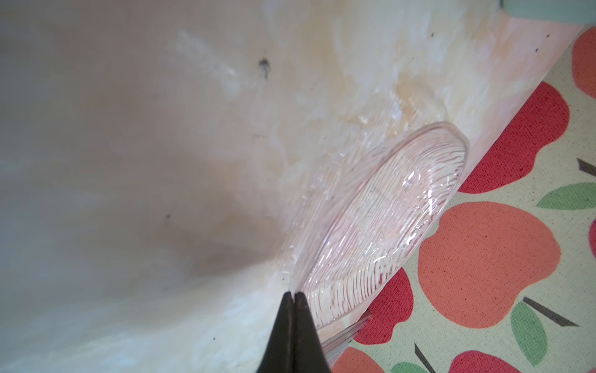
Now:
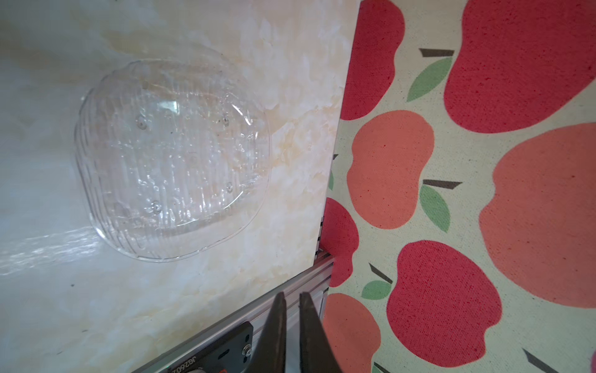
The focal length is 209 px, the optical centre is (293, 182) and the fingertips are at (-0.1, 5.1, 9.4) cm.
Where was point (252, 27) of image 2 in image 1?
[477, 92]
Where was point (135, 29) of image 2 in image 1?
[419, 73]
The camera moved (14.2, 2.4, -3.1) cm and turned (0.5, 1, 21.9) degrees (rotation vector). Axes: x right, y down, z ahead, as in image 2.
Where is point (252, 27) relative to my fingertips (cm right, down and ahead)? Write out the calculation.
Match in image 1: (477, 92)
Lens distortion: small
With the camera's turn undone = (477, 92) rotated by (-0.5, -1, -21.9) degrees = (424, 35)
Parallax in x = 424 - 252 = 172 px
Pixels from centre = 424 - 293 = 131 px
Depth = (focal length · move right - pixels from centre · move ahead) / parallax = (209 · 14.2 - 131 · (-3.1)) / 172 = (2967.8 - (-406.1)) / 172 = 3373.9 / 172 = 19.6 cm
Right of the camera ≈ -3.9 cm
Down from the camera ≈ -13.6 cm
From the fingertips = (right, down, depth) - fingertips = (-3.9, -13.6, 19.6) - (-0.1, 5.1, 9.4) = (-3.8, -18.7, 10.2) cm
Is that point where the fingertips would close? no
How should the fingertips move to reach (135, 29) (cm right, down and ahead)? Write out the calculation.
Match in image 1: (419, 73)
Lens distortion: small
With the camera's turn undone = (419, 73) rotated by (-0.5, -1, -21.9) degrees = (365, 38)
Parallax in x = 365 - 135 = 230 px
Pixels from centre = 365 - 293 = 72 px
Depth = (focal length · move right - pixels from centre · move ahead) / parallax = (209 · 14.2 - 72 · (-3.1)) / 230 = (2967.8 - (-223.2)) / 230 = 3191 / 230 = 13.9 cm
Right of the camera ≈ -10.6 cm
Down from the camera ≈ -9.5 cm
From the fingertips = (right, down, depth) - fingertips = (-10.6, -9.5, 13.9) - (-0.1, 5.1, 9.4) = (-10.5, -14.6, 4.5) cm
Is that point where the fingertips would close? no
